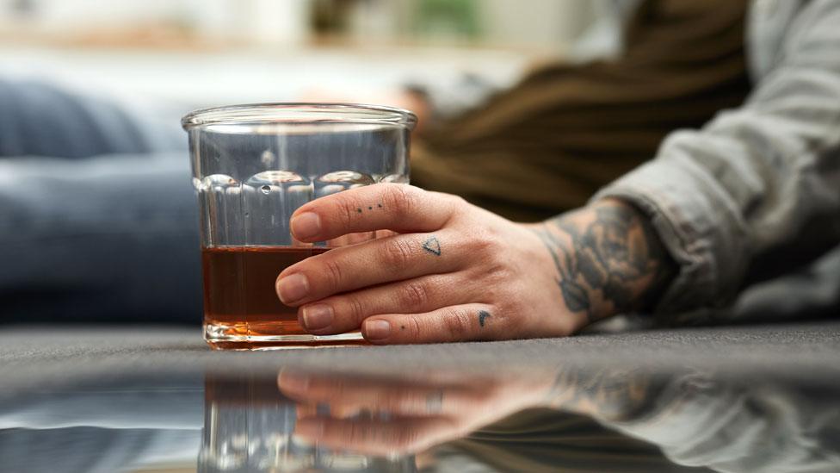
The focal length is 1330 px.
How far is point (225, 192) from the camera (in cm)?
50.2
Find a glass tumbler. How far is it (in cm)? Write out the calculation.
Location: (266, 200)
Opposite edges: (209, 343), (331, 103)
Size in pixels = sqrt((331 - 209)^2 + (343 - 103)^2) = 269 px
Physical size ≈ 10.1 cm
Depth = focal length * physical size / size in pixels = 1330 * 10.1 / 269 = 49.9 cm
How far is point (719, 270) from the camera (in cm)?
61.2
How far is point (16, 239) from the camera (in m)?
0.711
